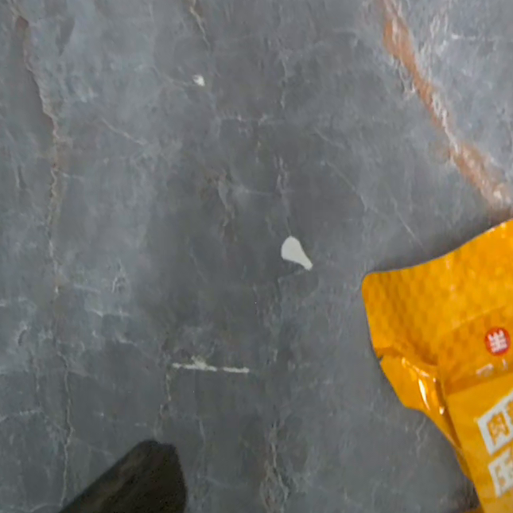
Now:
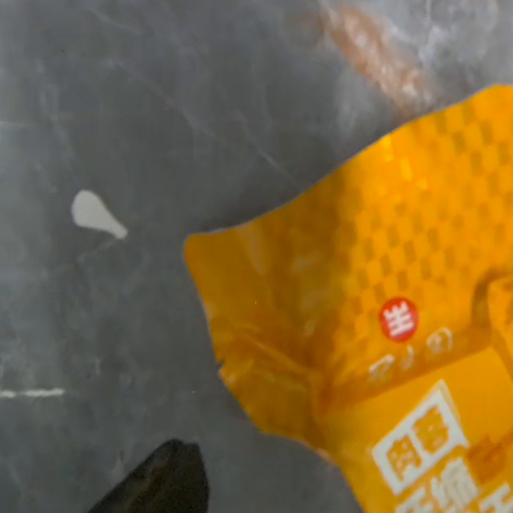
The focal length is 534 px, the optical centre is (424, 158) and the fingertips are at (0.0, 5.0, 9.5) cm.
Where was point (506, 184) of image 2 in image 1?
out of view
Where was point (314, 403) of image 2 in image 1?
[440, 388]
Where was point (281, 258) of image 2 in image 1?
[423, 293]
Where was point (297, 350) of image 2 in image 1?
[430, 354]
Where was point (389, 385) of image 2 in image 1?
[491, 378]
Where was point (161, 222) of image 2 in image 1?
[334, 261]
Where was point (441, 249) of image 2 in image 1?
out of view
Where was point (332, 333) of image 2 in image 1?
[453, 346]
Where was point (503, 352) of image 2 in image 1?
out of view
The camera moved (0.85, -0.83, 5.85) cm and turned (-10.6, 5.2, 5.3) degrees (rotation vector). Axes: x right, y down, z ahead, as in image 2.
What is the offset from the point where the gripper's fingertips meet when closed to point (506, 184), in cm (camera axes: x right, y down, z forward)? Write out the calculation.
Match in image 1: out of view, so can't triangulate
Estimated depth ≈ 8.1 cm
Right of the camera = (x − centre x) × depth / focal length = (506 − 424) × 8.1 / 534 = 1.2 cm
Down from the camera = (y − centre y) × depth / focal length = (184 − 158) × 8.1 / 534 = 0.4 cm
From the fingertips = (right, down, depth) − fingertips = (1.2, 0.4, 8.1) − (0.0, 5.0, 9.5) = (1.2, -4.6, -1.4) cm
Would closing now pinch that exact spot? no
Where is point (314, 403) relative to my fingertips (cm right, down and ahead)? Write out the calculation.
Match in image 1: (440, 388)
Lens distortion: small
Without the rotation = (440, 388) rotated by (10.6, -5.2, -5.3) degrees = (407, 278)
Disparity in y = 278 − 403 = -125 px
Pixels from centre = 278 − 158 = 120 px
Depth = (focal length × move down − pixels from centre × move ahead) / disparity = (534 × (-0.83) − 120 × 5.85) / (-125) = (-443.22 − 702) / (-125) = -1145.22 / (-125) = 9.2 cm
Right of the camera ≈ -1.9 cm
Down from the camera ≈ 3.9 cm
From the fingertips = (right, down, depth) − fingertips = (-1.9, 3.9, 9.2) − (0.0, 5.0, 9.5) = (-1.9, -1.1, -0.3) cm
Would closing now pinch that exact spot? maybe
